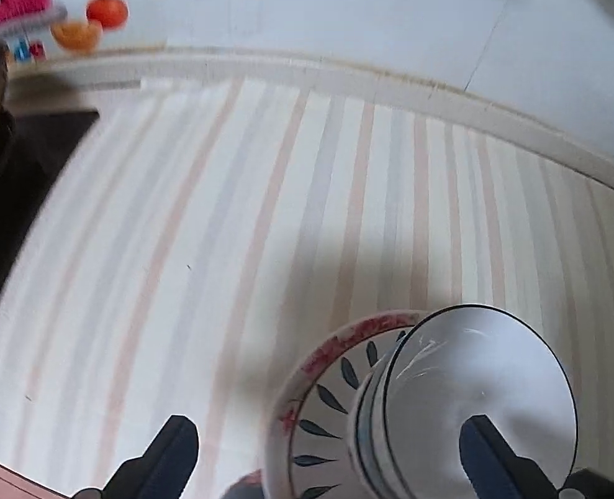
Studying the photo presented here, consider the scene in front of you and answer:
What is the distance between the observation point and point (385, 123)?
1.397 feet

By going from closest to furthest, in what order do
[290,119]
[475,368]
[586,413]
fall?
[475,368]
[586,413]
[290,119]

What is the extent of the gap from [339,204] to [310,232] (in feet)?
0.139

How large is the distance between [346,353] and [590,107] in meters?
0.450

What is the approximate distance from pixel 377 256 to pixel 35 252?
0.321 metres

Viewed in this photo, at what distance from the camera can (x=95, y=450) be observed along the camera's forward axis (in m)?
0.216

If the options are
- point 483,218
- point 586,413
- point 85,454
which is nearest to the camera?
point 85,454

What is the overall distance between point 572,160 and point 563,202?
0.295 ft

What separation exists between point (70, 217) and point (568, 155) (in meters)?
0.605

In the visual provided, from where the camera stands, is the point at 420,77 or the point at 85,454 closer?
the point at 85,454

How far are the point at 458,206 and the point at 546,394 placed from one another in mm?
245

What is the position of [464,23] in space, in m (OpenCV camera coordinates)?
(0.164, -0.257, 0.342)

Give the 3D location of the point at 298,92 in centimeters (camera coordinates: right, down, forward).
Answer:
(-1.2, -19.3, 44.2)

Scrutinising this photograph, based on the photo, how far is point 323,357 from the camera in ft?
0.741

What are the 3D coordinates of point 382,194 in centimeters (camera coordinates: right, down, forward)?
(7.2, -5.4, 36.3)

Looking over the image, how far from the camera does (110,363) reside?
0.829ft

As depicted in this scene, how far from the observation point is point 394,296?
304 millimetres

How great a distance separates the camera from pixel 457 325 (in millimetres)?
163

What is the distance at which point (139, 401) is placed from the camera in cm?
24.0

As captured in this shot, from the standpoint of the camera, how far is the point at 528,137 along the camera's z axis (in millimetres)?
430

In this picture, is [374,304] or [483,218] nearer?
[374,304]

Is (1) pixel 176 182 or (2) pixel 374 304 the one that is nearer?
(2) pixel 374 304

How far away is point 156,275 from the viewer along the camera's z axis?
0.296 m
